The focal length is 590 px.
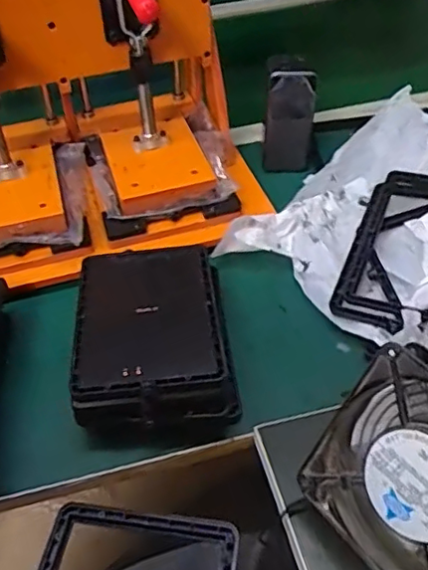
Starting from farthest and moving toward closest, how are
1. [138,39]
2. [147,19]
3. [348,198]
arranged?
1. [348,198]
2. [138,39]
3. [147,19]

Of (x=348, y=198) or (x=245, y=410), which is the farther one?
(x=348, y=198)

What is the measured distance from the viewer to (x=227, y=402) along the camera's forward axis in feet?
1.51

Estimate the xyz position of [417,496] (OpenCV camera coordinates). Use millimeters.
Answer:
(116, 120, 361)

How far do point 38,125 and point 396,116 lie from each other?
433mm

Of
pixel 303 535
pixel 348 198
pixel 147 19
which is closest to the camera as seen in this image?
pixel 303 535

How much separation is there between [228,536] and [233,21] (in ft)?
3.33

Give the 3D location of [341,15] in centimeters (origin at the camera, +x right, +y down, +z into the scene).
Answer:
(24.3, -51.4, 109.6)

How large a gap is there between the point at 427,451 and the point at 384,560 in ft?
0.25

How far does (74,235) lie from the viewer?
23.06 inches

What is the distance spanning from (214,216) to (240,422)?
228 millimetres

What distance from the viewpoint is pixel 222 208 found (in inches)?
24.65

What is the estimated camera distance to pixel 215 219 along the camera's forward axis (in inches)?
24.49

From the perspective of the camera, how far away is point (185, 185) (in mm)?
610

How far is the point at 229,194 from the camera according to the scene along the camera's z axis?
2.064ft

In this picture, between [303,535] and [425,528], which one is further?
[303,535]

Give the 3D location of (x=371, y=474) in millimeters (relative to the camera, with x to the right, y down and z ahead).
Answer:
(95, 113, 381)

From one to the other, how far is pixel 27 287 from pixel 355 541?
366mm

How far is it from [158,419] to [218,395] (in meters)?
0.05

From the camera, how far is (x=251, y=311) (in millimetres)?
570

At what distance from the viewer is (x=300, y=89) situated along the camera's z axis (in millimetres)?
740

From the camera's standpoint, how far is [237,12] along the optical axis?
1149 mm

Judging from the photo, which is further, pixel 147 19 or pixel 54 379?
pixel 54 379
